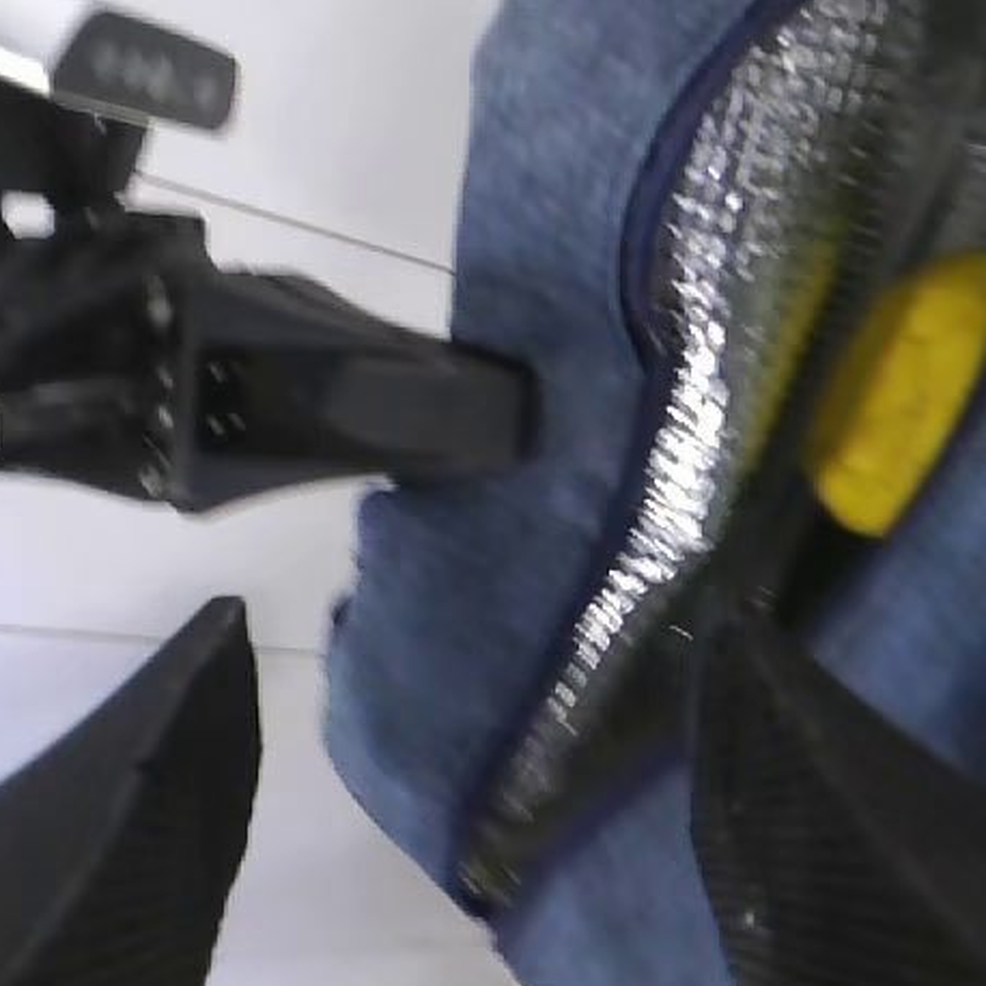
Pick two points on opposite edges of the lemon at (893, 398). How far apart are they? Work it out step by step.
Physical size ≈ 5.8 cm
Endpoints: (833, 519), (966, 253)
Apparent size = √((966 − 833)² + (519 − 253)²) = 297 px
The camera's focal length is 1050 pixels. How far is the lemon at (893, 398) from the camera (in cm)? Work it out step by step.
Distance = focal length × physical size / apparent size = 1050 × 5.8 / 297 = 20.5 cm
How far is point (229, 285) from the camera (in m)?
0.21
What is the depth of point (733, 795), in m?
0.10
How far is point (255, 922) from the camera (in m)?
0.77
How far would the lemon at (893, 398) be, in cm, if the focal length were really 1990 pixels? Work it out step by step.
Distance = focal length × physical size / apparent size = 1990 × 5.8 / 297 = 38.9 cm
